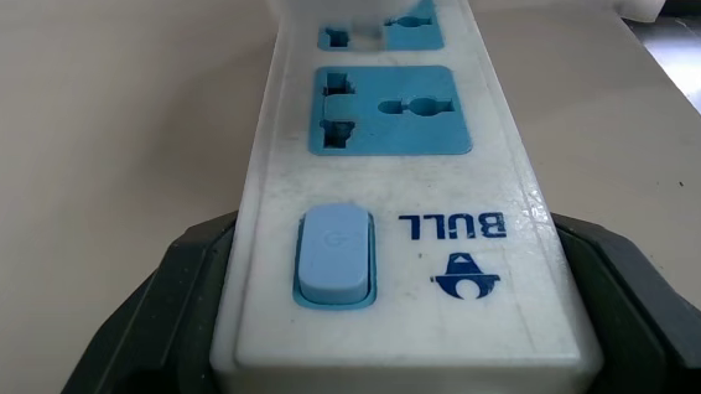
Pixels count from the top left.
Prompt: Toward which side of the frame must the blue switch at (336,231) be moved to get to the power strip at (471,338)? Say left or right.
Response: right

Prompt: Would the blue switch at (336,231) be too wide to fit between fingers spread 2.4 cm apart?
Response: No

